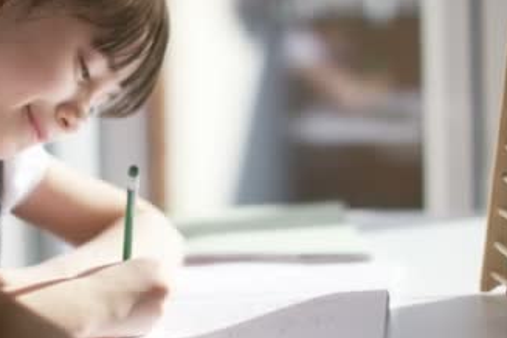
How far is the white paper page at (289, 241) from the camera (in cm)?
191.6
